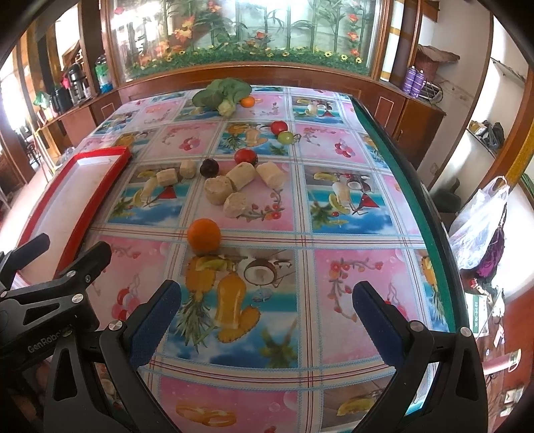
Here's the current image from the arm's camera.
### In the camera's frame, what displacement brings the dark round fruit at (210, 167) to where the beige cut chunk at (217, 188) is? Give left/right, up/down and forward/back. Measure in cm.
2.0 cm to the right, 3.6 cm down and 3.4 cm back

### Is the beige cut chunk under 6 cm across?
Yes

